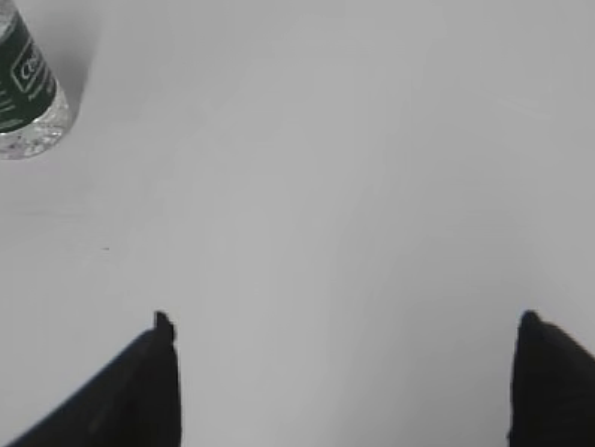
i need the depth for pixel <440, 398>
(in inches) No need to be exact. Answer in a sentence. Pixel <440, 398> is at a depth of 14 inches.
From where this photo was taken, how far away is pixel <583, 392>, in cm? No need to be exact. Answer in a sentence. In this image, the depth of pixel <583, 392> is roughly 9 centimetres.
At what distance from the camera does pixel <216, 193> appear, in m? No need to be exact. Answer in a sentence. Measured from the camera, pixel <216, 193> is 0.44 metres away.
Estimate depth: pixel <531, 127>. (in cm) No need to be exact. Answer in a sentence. Measured from the camera, pixel <531, 127> is 45 centimetres away.
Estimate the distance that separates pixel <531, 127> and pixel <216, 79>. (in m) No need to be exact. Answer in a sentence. The distance separating pixel <531, 127> and pixel <216, 79> is roughly 0.21 metres.
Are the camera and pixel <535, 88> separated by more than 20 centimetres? yes
